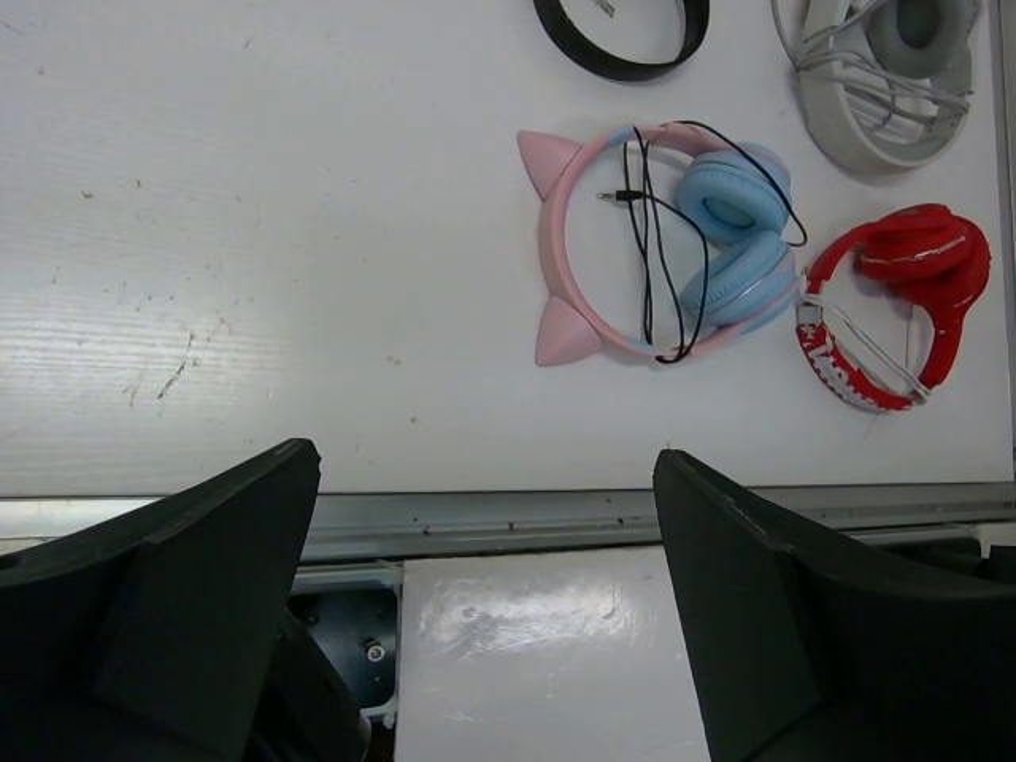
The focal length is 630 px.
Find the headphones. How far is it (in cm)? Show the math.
Position in the image: (923, 250)
Edges: (846, 400), (928, 204)
Span in the image = sqrt((928 - 846)**2 + (400 - 204)**2) = 212 px
Physical span ~ 18.8 cm
Depth = focal length * physical span / span in the image = 630 * 18.8 / 212 = 55.9 cm
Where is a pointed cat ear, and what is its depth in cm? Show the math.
Position in the image: (545, 151)
Edges: (517, 140), (561, 171)
Span in the image = sqrt((561 - 517)**2 + (171 - 140)**2) = 54 px
Physical span ~ 3.9 cm
Depth = focal length * physical span / span in the image = 630 * 3.9 / 54 = 45.5 cm
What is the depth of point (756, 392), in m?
0.529
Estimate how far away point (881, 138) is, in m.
0.576
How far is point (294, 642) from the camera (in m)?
0.245
